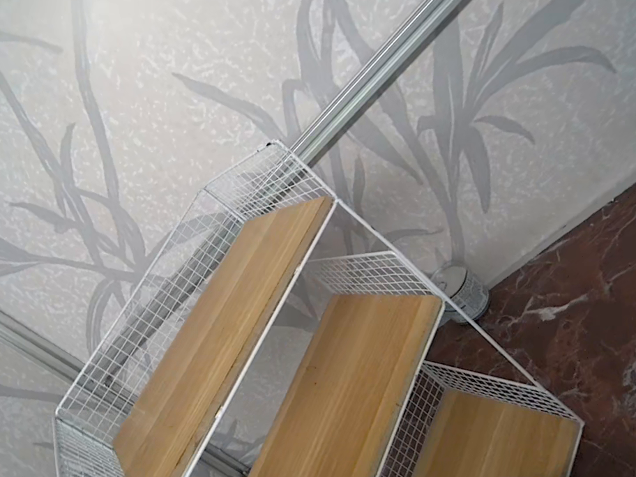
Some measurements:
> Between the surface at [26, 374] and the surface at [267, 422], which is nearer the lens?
surface at [26, 374]
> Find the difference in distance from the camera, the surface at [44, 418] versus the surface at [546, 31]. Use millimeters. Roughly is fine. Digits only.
105
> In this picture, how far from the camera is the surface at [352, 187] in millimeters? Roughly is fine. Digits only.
767
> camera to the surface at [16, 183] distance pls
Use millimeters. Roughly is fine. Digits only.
701
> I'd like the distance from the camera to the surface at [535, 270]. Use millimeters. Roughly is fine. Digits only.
786
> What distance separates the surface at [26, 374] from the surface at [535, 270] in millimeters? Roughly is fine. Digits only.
894
